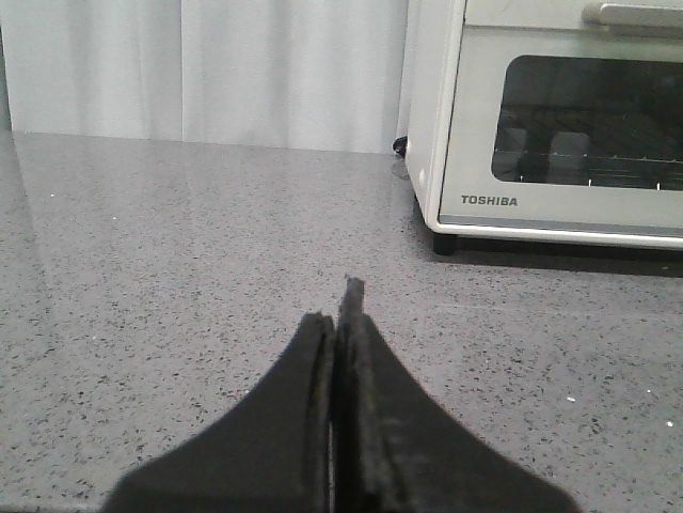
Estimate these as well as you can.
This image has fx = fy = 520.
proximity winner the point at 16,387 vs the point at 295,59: the point at 16,387
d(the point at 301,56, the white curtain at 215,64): 4.6 inches
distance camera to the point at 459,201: 15.5 inches
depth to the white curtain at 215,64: 28.1 inches
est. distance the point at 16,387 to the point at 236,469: 9.6 inches
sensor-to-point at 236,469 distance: 2.4 inches
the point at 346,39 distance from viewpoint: 27.6 inches
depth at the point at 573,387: 10.7 inches
